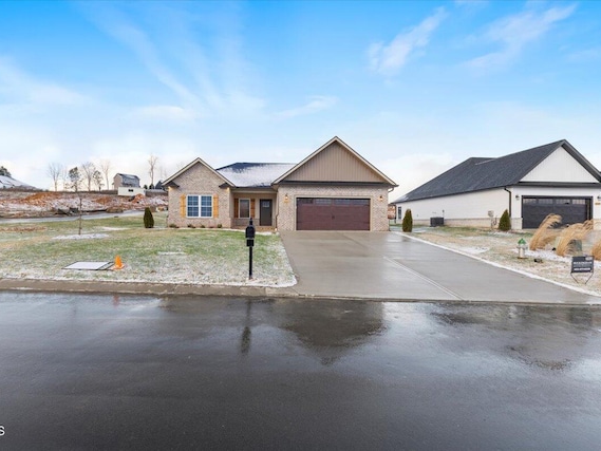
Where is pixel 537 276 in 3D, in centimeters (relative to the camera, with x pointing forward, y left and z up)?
(1018, -685, -147)

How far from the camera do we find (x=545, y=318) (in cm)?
642

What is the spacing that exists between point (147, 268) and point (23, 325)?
4.27 meters

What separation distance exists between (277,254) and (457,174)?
3057 cm

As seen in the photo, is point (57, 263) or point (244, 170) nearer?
point (57, 263)

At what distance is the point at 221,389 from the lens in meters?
3.48

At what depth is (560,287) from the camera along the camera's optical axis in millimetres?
8778

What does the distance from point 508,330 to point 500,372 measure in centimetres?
184

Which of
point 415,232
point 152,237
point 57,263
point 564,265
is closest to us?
point 57,263

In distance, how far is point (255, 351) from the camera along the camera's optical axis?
4.47m

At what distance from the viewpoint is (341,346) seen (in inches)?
186

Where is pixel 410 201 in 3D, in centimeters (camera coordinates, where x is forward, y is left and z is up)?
(4306, -1364, 303)

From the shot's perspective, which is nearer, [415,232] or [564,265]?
[564,265]

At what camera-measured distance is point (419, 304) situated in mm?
7112

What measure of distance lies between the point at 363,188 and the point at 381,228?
10.1 feet

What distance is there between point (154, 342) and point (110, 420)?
1731 millimetres

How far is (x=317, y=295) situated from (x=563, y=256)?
11.6 m

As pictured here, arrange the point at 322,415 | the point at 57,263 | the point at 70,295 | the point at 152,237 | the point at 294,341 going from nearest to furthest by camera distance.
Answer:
the point at 322,415
the point at 294,341
the point at 70,295
the point at 57,263
the point at 152,237

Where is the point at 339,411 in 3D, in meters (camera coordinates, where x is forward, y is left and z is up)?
(3.20, -0.36, -1.74)

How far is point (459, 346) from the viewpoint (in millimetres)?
4898

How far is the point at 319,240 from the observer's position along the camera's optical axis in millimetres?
18325

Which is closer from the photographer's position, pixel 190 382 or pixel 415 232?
pixel 190 382

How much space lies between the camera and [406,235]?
72.8 ft
